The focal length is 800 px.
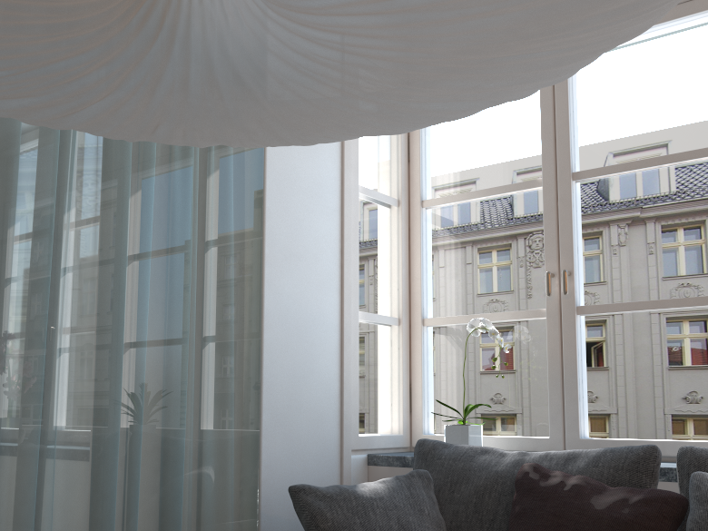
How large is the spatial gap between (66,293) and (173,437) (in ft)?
1.84

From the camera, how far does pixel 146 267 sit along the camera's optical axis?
7.88 feet

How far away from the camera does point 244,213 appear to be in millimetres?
2778

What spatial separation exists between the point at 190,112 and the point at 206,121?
0.14 feet

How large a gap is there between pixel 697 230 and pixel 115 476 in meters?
59.7

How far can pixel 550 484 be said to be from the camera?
2.31 metres

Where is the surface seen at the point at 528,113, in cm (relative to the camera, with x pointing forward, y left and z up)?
(3027, -643, 556)

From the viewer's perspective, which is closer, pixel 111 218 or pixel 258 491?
pixel 111 218

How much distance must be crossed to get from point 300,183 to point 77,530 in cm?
149

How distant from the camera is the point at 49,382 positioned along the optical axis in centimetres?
209

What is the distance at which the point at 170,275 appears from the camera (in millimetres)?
2474

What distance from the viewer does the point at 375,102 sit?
4.17ft

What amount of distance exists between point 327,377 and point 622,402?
194ft

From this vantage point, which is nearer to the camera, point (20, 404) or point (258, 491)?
point (20, 404)

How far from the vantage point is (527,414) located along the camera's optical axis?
62.0 metres

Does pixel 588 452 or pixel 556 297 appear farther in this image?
pixel 556 297

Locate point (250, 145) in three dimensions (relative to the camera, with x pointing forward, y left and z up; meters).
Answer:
(1.54, 0.20, 0.23)

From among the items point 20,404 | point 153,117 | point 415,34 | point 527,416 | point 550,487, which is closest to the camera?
point 415,34

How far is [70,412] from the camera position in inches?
83.9

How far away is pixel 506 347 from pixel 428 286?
38.2 metres

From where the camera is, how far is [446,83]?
3.98 ft

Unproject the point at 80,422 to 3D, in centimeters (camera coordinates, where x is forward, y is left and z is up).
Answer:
(215, 75, -43)

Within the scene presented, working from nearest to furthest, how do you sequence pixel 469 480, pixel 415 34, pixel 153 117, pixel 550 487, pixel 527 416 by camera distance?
pixel 415 34
pixel 153 117
pixel 550 487
pixel 469 480
pixel 527 416
